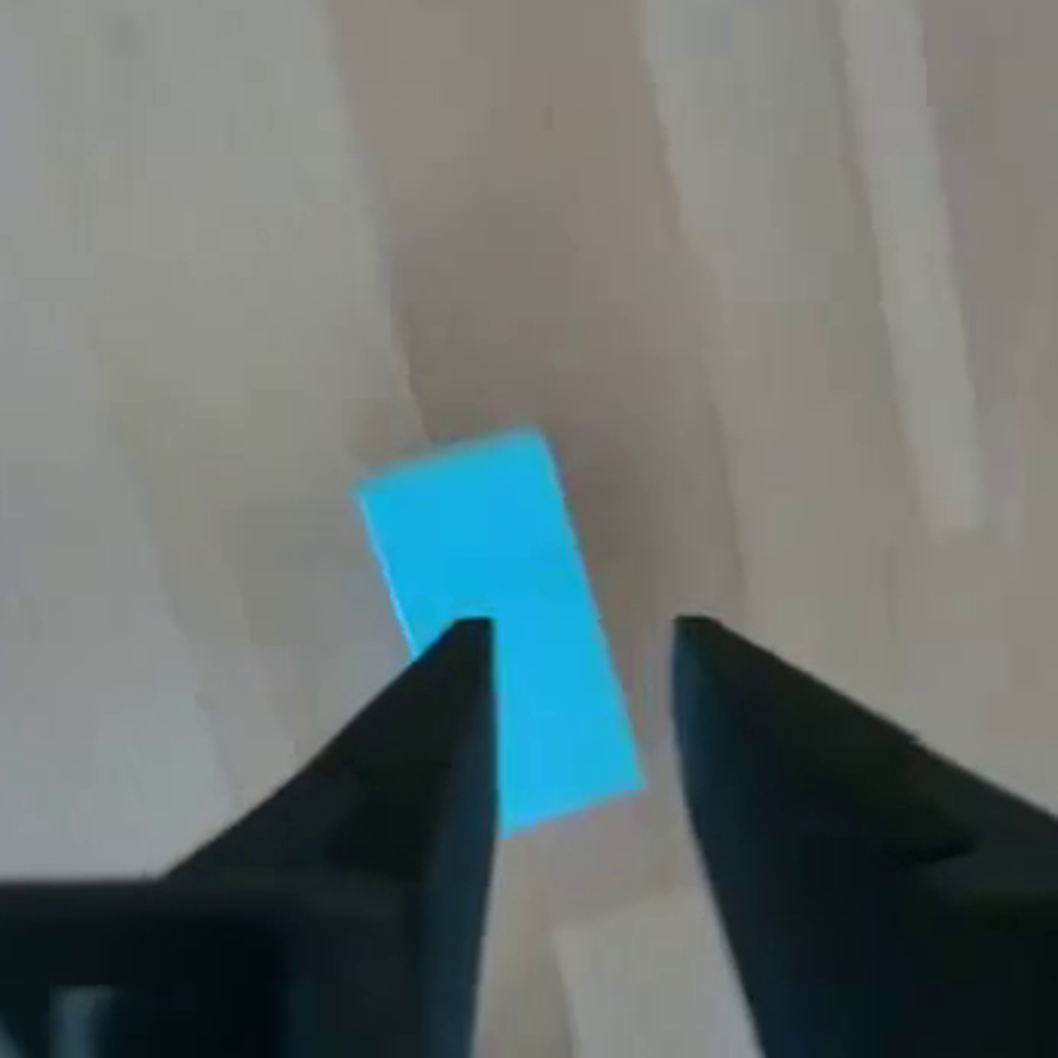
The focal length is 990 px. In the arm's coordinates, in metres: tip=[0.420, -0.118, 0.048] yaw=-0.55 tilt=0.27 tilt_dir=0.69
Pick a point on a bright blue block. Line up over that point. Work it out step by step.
Bright blue block: pixel (471, 529)
Spot straight below the gripper: (547, 626)
Gap right in the image ≈ -0.011 m
Gap up in the image ≈ 0.013 m
Image right, in the arm's axes = (cos(yaw), sin(yaw)) = (cos(-0.55), sin(-0.55)) = (0.853, -0.523)
Image up, in the arm's axes = (-sin(yaw), cos(yaw)) = (0.523, 0.853)
Move = gap right * image right + gap up * image up = -0.011 * (0.853, -0.523) + 0.013 * (0.523, 0.853) = (-0.003, 0.017) m
Target = tip + move = (0.420, -0.118) + (-0.003, 0.017) = (0.417, -0.101) m
Distance to move = sqrt((-0.003)^2 + 0.017^2) = 0.017 m
Lined up already (within 0.02 m)? 0.017 < 0.02, so yes
